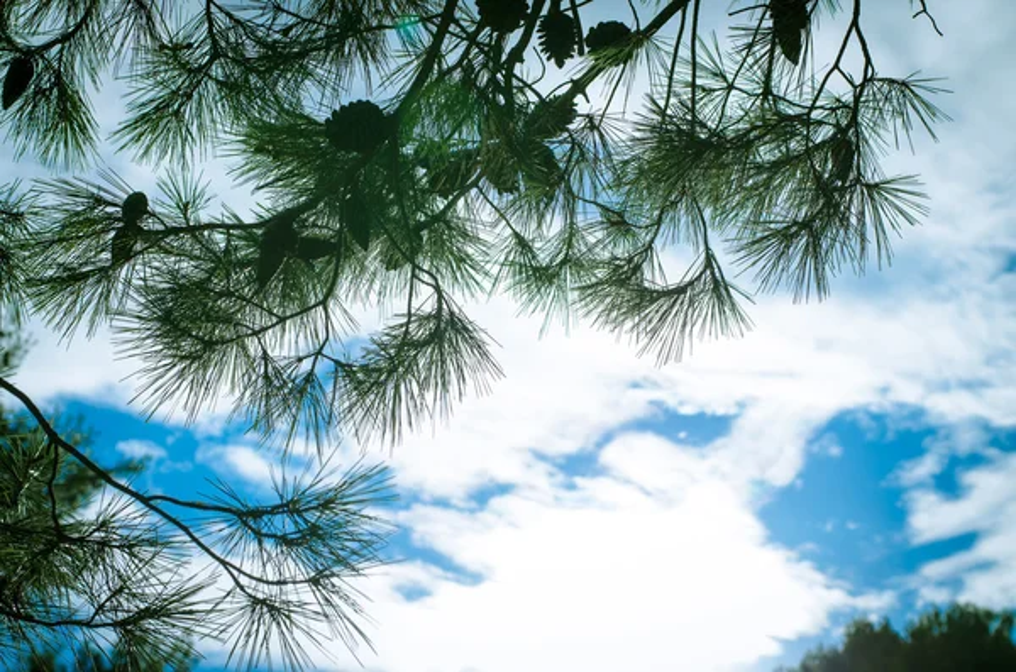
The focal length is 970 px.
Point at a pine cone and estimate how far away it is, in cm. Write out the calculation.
Position in the image: (276, 246)
Opposite edges: (259, 286), (288, 210)
Size in the image = √((288 - 259)² + (286 - 210)²) = 81 px
Actual size ≈ 8.0 cm
Distance from the camera = focal length · actual size / size in the image = 970 · 8.0 / 81 = 95.8 cm
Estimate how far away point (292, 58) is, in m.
1.154
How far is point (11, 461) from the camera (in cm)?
103.3
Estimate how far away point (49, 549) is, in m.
0.935
